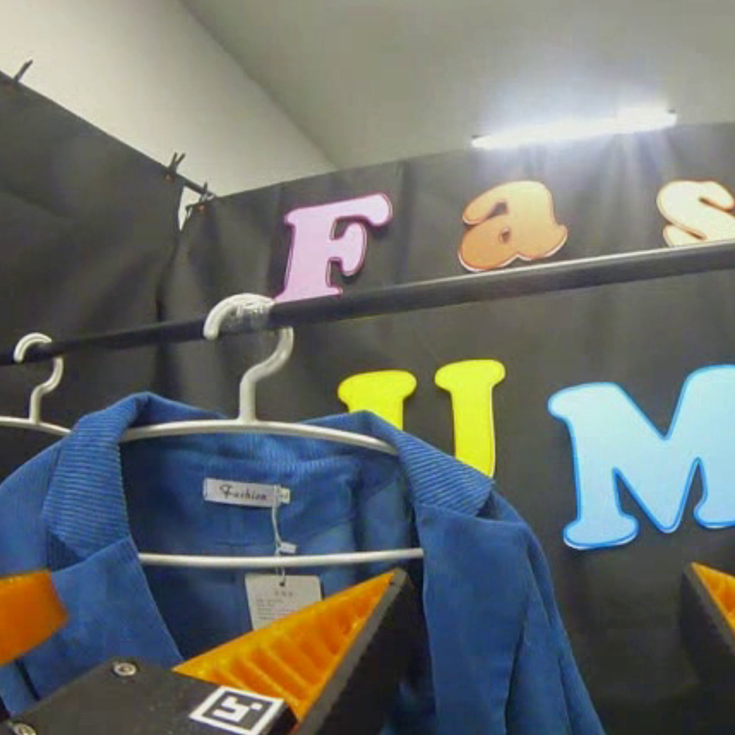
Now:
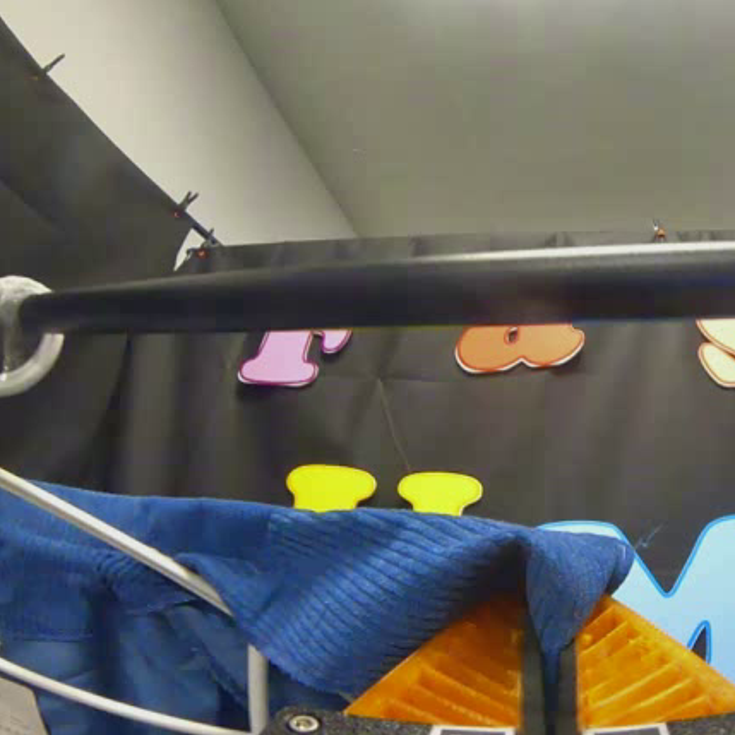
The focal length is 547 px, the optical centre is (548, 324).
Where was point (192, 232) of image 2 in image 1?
[187, 190]
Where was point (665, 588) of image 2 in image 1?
[663, 433]
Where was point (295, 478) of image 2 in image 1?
[347, 387]
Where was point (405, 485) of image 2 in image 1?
[440, 376]
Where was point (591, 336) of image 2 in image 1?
[573, 229]
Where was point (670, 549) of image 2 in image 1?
[661, 399]
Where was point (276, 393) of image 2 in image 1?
[313, 322]
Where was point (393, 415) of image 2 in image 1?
[416, 325]
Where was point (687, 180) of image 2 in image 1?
[634, 69]
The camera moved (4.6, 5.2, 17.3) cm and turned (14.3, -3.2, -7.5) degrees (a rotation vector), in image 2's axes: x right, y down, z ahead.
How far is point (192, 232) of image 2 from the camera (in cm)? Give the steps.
In image 1: (187, 190)
Lens distortion: too large to triangulate
Depth: about 122.0 cm
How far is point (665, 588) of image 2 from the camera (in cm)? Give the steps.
In image 1: (663, 433)
Lens distortion: too large to triangulate
Depth: about 60.1 cm
